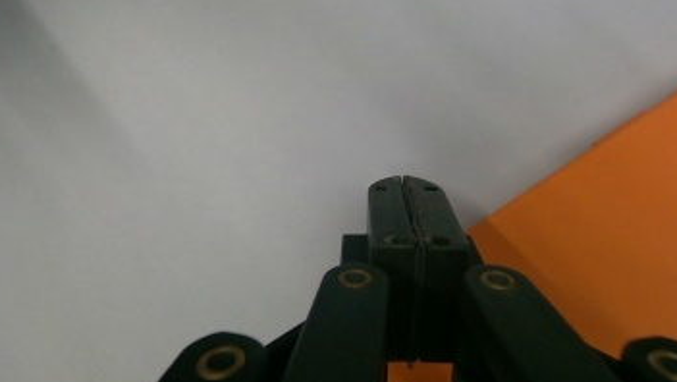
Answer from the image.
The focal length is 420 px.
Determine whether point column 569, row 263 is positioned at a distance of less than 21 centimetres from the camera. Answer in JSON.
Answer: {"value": true}
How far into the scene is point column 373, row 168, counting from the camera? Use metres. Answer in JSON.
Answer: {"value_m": 0.127}
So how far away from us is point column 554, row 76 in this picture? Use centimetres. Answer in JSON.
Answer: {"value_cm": 12.6}
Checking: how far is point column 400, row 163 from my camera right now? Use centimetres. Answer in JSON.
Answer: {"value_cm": 12.7}
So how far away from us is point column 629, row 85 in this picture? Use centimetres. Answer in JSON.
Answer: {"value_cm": 12.3}
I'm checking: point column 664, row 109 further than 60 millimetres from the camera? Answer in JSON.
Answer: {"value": true}
